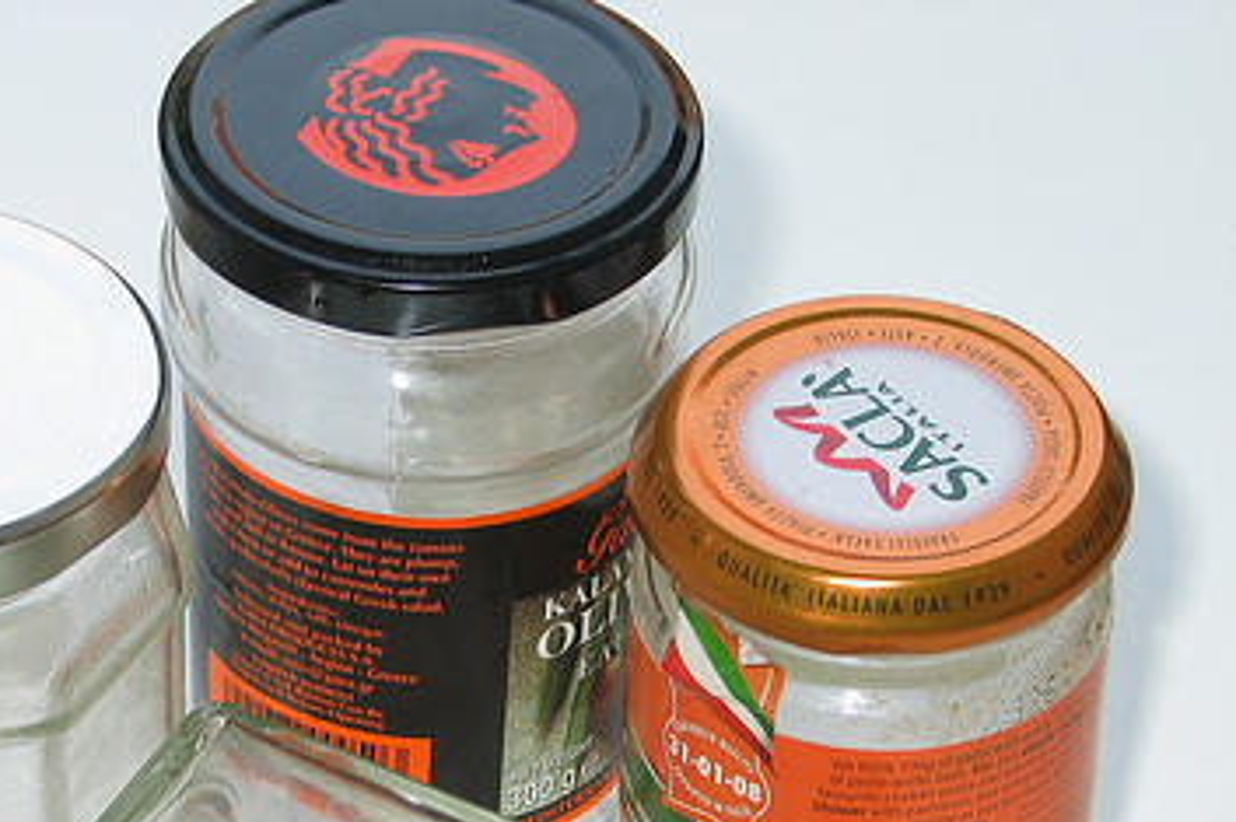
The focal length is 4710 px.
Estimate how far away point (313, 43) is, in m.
0.643
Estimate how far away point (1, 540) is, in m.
0.572
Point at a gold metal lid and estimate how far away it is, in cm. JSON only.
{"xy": [880, 477], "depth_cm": 60.5}
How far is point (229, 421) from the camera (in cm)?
63.8
